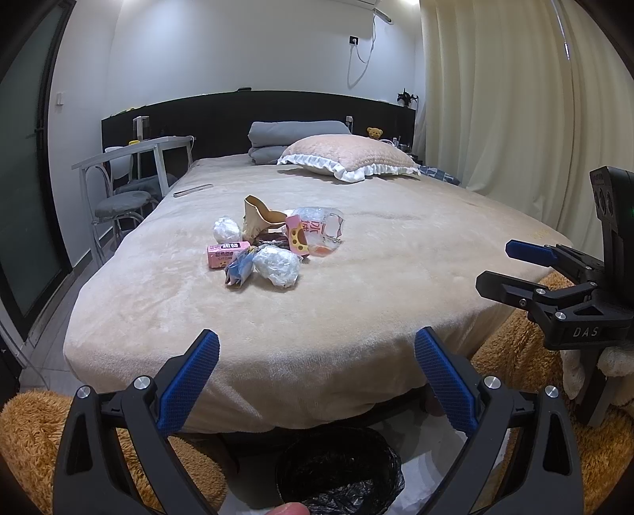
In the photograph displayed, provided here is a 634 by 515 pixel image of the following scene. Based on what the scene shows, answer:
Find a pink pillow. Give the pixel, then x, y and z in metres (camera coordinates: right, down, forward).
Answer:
(351, 156), at (0.121, -0.401, 0.840)

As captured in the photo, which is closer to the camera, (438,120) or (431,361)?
(431,361)

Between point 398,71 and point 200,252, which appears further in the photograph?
point 398,71

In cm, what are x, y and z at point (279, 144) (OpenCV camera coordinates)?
(-24.1, -73.7, 135.6)

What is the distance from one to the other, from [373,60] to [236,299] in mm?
2594

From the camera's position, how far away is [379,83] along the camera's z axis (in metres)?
1.890

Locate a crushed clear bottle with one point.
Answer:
(321,231)

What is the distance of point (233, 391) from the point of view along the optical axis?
0.214 m

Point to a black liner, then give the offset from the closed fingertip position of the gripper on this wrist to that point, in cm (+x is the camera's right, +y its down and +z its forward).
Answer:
[337, 473], offset (4.3, 44.2, 27.6)

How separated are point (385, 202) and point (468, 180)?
4.074 ft

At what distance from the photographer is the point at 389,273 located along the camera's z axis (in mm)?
359

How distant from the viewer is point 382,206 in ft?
2.003

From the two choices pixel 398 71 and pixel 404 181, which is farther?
pixel 398 71

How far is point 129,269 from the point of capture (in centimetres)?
30.8

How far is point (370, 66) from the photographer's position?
176.6 centimetres

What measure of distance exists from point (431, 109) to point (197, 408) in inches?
97.18

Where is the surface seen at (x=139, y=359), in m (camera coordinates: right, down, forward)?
(-0.179, 0.095, 0.184)

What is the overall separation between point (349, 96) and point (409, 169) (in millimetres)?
1272

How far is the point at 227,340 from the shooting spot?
22.6 centimetres

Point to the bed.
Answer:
(396, 277)

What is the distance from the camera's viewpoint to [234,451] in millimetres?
423
